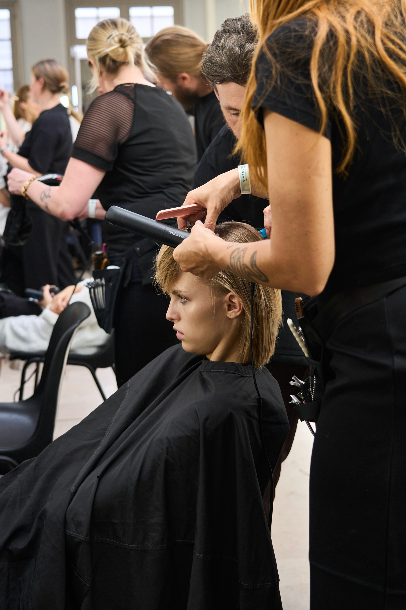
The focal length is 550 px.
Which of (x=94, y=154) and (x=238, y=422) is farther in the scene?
(x=94, y=154)

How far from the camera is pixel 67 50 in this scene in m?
8.45

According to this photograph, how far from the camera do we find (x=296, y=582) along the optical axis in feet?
5.61

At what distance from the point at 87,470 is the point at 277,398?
465 millimetres

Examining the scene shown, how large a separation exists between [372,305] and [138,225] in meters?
0.51

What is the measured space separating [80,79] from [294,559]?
8.27m

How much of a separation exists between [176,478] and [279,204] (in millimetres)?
687

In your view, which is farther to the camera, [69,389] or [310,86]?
[69,389]

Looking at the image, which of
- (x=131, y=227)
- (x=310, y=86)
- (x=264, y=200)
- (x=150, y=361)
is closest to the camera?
(x=310, y=86)

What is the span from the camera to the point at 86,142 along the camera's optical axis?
5.45ft

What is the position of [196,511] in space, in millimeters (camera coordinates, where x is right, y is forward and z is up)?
(-14, 1139, -431)

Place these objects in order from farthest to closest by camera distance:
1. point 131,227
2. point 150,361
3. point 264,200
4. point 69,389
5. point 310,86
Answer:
point 69,389, point 150,361, point 264,200, point 131,227, point 310,86

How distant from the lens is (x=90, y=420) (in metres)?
1.44

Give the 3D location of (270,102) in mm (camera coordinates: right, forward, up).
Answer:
(85, 683, 253)

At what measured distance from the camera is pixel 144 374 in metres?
1.48

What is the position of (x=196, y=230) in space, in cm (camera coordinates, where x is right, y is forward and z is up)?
(-1, 90, 12)

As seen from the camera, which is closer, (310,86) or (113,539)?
(310,86)

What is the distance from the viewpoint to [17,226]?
2.40 m

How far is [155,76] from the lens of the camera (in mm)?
2045

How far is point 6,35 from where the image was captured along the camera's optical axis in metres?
8.47

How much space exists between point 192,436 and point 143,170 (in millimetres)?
944

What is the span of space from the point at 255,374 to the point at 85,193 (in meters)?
0.83

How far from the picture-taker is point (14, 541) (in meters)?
1.17
